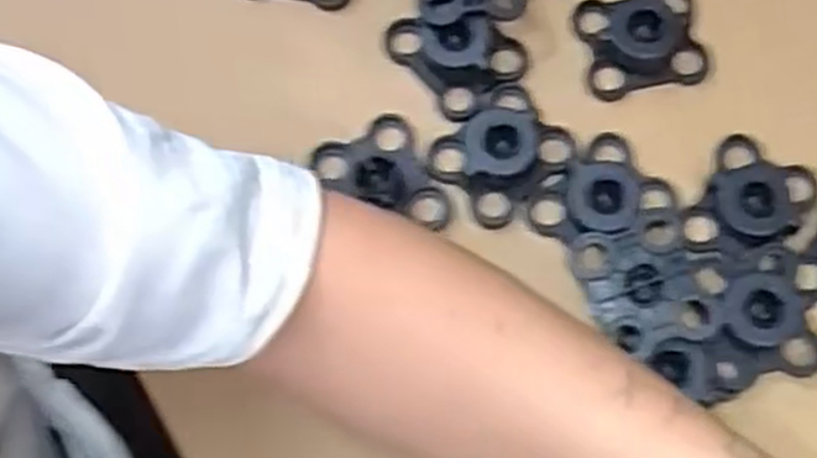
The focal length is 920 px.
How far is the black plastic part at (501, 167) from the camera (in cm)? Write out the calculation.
Edges: (476, 220), (567, 133)
Real size ≈ 5.6 cm
Size in pixels = sqrt((567 - 476)^2 + (220 - 133)^2) = 126 px
Depth = focal length * real size / size in pixels = 920 * 5.6 / 126 = 40.9 cm
